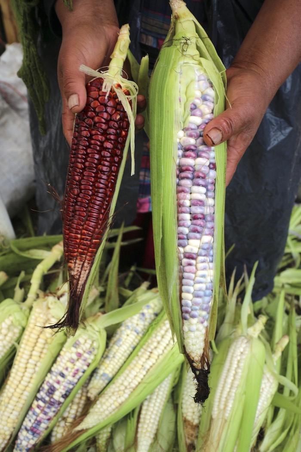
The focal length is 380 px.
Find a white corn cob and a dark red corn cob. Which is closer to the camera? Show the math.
White corn cob: pixel (129, 377), depth ≈ 43.5 cm
Dark red corn cob: pixel (90, 186), depth ≈ 33.4 cm
Depths: 33.4 < 43.5
Answer: dark red corn cob
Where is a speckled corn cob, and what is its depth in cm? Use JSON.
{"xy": [197, 218], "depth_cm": 32.6}
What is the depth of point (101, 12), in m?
0.39
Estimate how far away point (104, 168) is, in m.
0.33
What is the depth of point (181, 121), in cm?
32.4
